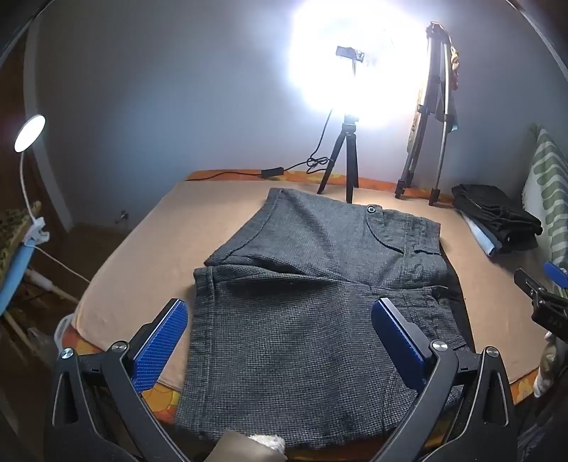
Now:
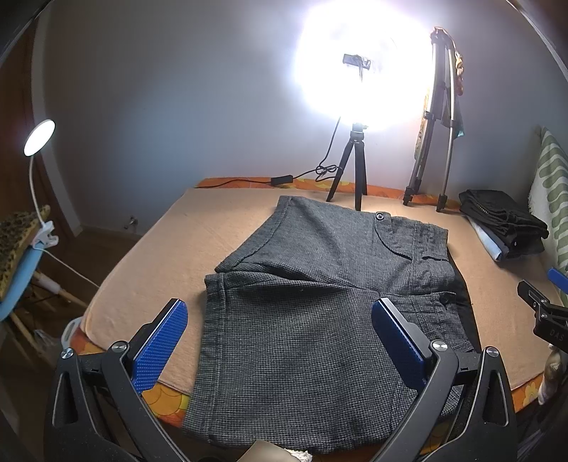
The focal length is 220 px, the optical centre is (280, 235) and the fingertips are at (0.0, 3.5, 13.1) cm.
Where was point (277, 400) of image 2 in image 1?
[267, 395]
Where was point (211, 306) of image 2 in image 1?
[200, 300]
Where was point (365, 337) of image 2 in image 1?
[356, 331]
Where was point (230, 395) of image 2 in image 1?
[220, 390]
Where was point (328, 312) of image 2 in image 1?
[319, 306]
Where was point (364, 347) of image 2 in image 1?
[354, 341]
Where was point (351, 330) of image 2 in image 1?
[342, 324]
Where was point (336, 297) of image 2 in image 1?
[327, 291]
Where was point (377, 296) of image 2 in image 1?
[369, 291]
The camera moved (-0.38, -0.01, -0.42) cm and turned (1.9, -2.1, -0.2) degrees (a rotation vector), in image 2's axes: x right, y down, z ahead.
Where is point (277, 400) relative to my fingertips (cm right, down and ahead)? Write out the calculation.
Match in image 1: (267, 395)
Lens distortion: too large to triangulate
Estimated depth ≈ 18.4 cm
Right of the camera ≈ -0.3 cm
Down from the camera ≈ 17.3 cm
From the fingertips = (right, down, depth) − fingertips = (-0.3, 17.3, 18.4) − (0.0, 3.5, 13.1) = (-0.3, 13.8, 5.3) cm
Would the fingertips close on that exact spot? no
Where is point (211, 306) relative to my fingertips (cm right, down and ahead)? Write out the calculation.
Match in image 1: (200, 300)
Lens distortion: small
Corrected for the turn = (200, 300) rotated by (-1.9, 2.1, 0.2) degrees = (208, 307)
Shift in x = 208 − 211 = -3 px, too small to triangulate
Estimated depth ≈ 27.9 cm
Right of the camera ≈ -9.4 cm
Down from the camera ≈ 9.6 cm
From the fingertips = (right, down, depth) − fingertips = (-9.4, 9.6, 27.9) − (0.0, 3.5, 13.1) = (-9.4, 6.1, 14.8) cm
Would the fingertips close on that exact spot? no
